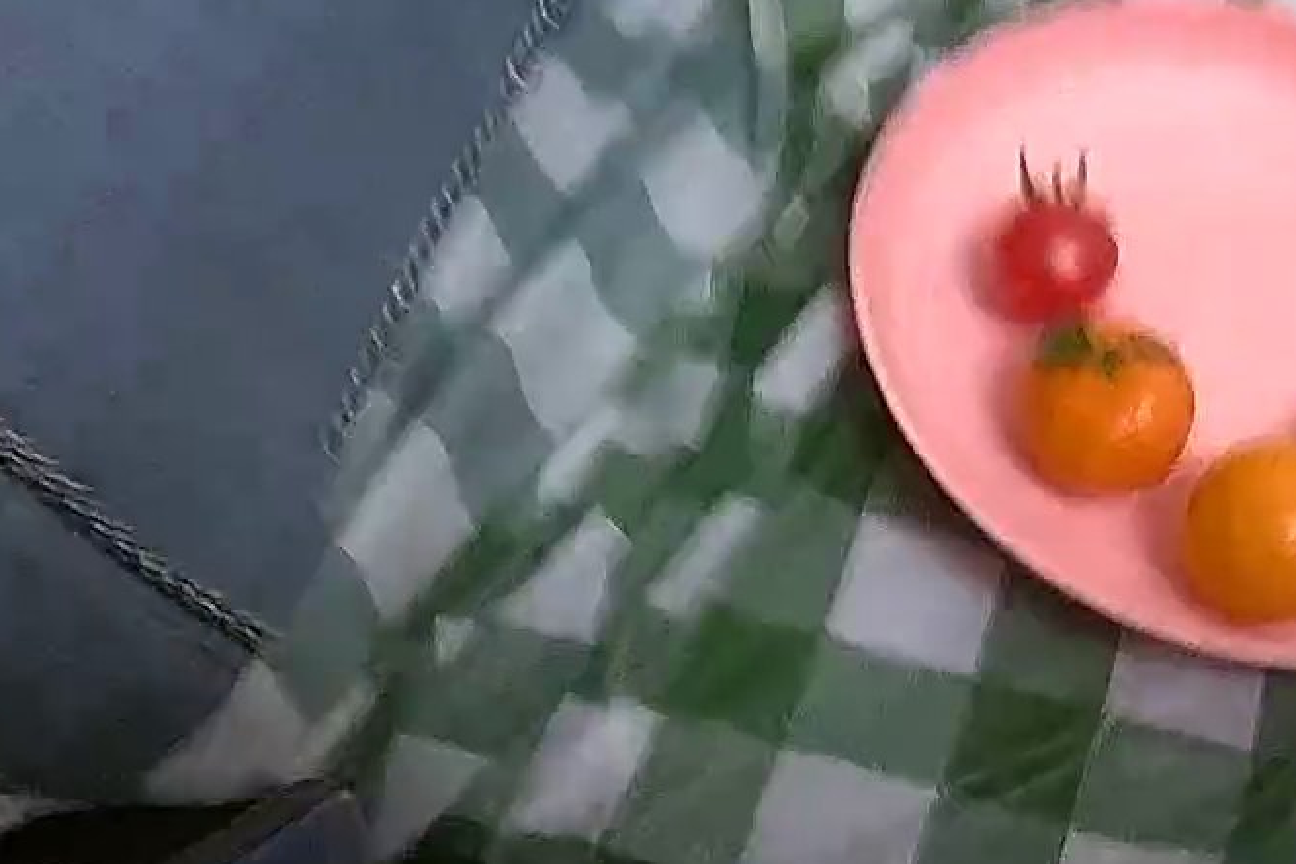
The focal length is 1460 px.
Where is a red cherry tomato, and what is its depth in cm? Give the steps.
Position in the image: (1056, 257)
Edges: (997, 236), (1118, 249)
Size in the image = sqrt((1118 - 997)^2 + (249 - 236)^2) = 122 px
Actual size ≈ 2.9 cm
Depth = focal length * actual size / size in the image = 1460 * 2.9 / 122 = 34.7 cm
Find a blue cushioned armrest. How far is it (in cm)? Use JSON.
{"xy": [122, 131], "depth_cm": 21.9}
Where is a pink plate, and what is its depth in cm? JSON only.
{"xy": [1230, 131], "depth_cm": 38.1}
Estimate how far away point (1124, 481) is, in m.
0.31
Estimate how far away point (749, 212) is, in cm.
34.2
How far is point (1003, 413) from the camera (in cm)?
32.7
